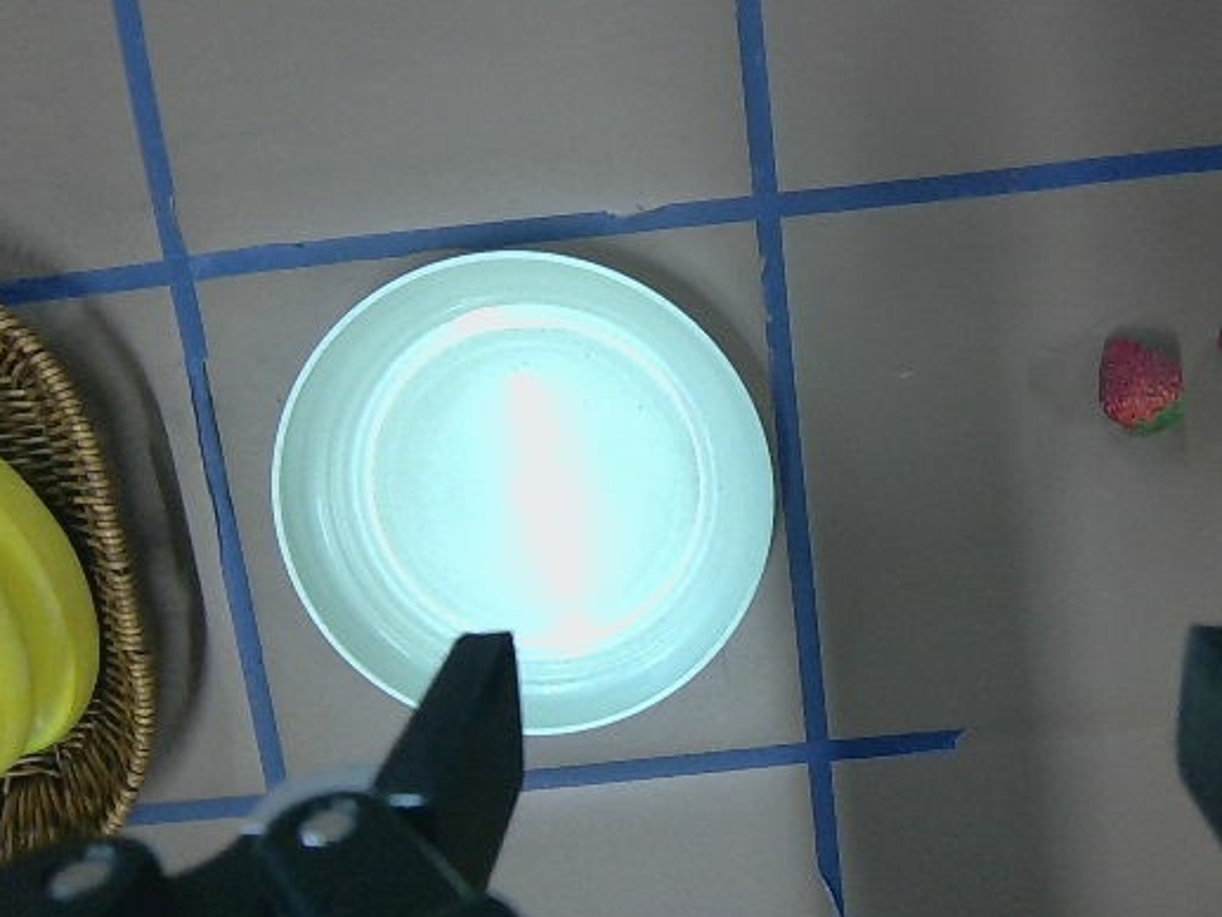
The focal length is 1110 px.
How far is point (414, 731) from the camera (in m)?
0.119
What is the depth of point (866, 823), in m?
0.491
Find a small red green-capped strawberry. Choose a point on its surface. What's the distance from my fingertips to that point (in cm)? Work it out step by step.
Where the fingertips would meet: pixel (847, 663), depth ≈ 15.9 cm
Small red green-capped strawberry: pixel (1140, 376), depth ≈ 43.1 cm
Forward = object depth - fingertip depth = 43.1 - 15.9 = 27.2 cm
Right of the fingertips ≈ 13.4 cm
Down from the fingertips ≈ -4.6 cm
Straight-line distance = √(forward² + right² + down²) = √(27.2² + 13.4² + (-4.6)²) = 30.7 cm
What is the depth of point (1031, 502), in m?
0.464
